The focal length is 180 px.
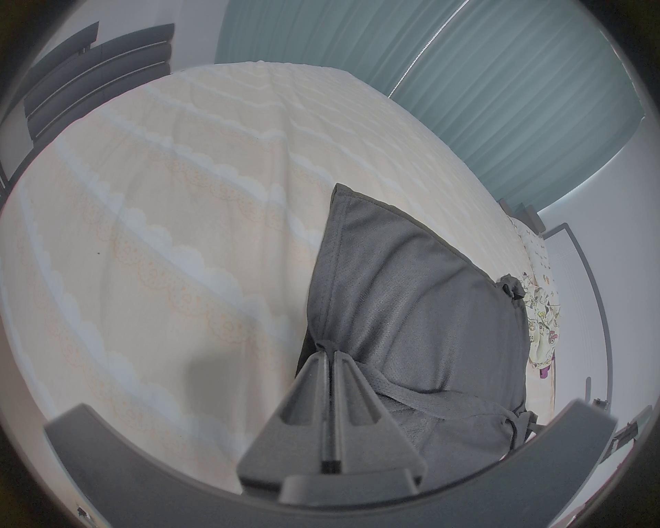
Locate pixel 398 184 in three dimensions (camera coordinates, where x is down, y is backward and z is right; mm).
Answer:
(-120, -246, 104)

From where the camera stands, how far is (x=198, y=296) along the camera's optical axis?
3.53 inches

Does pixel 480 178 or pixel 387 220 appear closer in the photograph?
pixel 387 220

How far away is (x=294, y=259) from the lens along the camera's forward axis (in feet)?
0.41

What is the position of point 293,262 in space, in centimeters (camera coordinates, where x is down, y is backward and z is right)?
(-0.1, -12.4, -2.5)

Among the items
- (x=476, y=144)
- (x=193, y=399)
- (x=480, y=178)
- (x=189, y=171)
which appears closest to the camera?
(x=193, y=399)

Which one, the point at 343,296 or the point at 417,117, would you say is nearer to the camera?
the point at 343,296

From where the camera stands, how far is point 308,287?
12.2cm

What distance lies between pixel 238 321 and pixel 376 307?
0.10 m

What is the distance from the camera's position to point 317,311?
11.5cm

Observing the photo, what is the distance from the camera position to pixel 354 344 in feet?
0.37

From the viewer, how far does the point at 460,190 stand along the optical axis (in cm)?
43.8

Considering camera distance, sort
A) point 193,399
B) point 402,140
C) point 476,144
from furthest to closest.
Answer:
point 476,144 > point 402,140 > point 193,399

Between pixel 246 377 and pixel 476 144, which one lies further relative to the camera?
pixel 476 144

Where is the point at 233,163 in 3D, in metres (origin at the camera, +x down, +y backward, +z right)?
(-0.091, -0.136, -0.086)

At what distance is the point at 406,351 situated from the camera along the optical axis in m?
0.13

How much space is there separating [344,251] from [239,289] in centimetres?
8.3

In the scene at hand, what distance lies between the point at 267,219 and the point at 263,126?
14.3 cm

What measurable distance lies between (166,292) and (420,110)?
1622 mm

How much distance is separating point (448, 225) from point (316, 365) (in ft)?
1.03

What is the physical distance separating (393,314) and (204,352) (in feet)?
0.43

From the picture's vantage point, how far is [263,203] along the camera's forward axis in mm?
132

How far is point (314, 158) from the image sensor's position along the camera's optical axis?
0.19m
